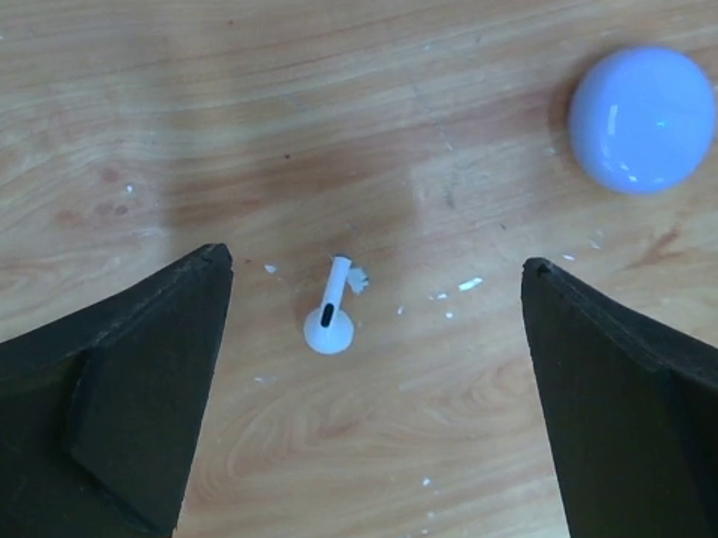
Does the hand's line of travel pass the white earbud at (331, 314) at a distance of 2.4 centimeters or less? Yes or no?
no
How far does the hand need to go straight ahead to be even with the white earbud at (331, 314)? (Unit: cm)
0.9 centimeters along the approach axis.
